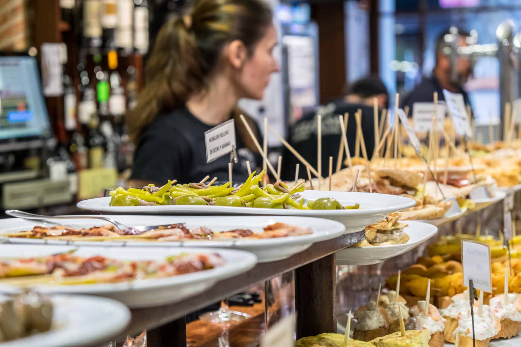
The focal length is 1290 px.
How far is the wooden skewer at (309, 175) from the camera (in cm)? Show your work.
Opposite edges: (307, 164), (312, 189)
Physical size: about 3.4 cm
Size in pixels = sqrt((312 - 307)^2 + (189 - 164)^2) = 25 px
Distance from the camera = focal length * physical size / size in pixels = 1290 * 3.4 / 25 = 175.4 cm
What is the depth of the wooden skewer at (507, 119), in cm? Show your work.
Opposite edges: (508, 102), (504, 140)
Physical size: about 7.7 cm
Size in pixels = sqrt((508 - 504)^2 + (140 - 102)^2) = 38 px
Distance from the camera = focal length * physical size / size in pixels = 1290 * 7.7 / 38 = 261.4 cm
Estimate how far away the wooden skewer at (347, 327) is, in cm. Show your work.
Opposite edges: (349, 311), (346, 346)
Physical size: about 4.0 cm
Size in pixels = sqrt((349 - 346)^2 + (346 - 311)^2) = 35 px
Distance from the camera = focal length * physical size / size in pixels = 1290 * 4.0 / 35 = 147.4 cm
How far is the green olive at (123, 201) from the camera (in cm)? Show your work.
Opposite edges: (110, 201), (139, 201)
Physical size: about 3.4 cm
Size in pixels = 139 - 110 = 29 px
Distance from the camera = focal length * physical size / size in pixels = 1290 * 3.4 / 29 = 151.2 cm
